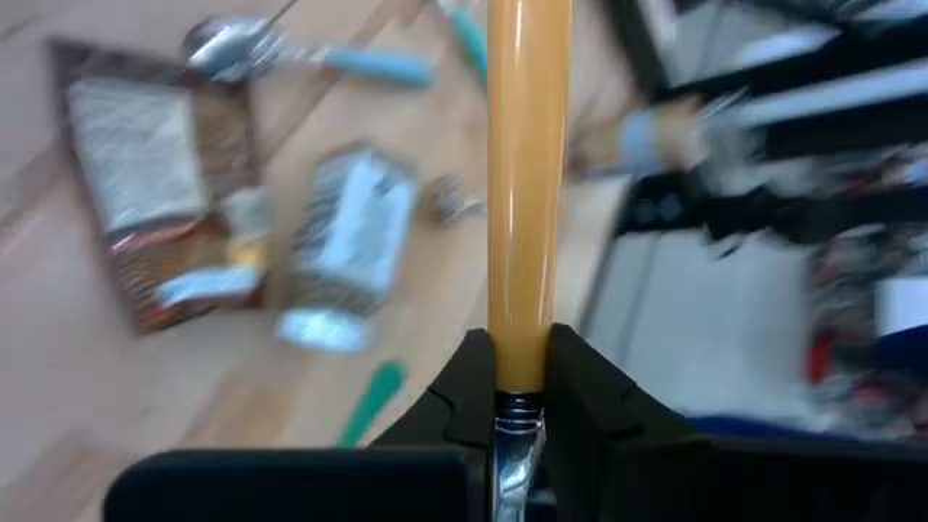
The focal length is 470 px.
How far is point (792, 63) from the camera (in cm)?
50.3
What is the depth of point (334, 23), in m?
0.277
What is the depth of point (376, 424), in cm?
29.1
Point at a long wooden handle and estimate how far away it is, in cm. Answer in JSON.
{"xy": [529, 22], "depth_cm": 8.5}
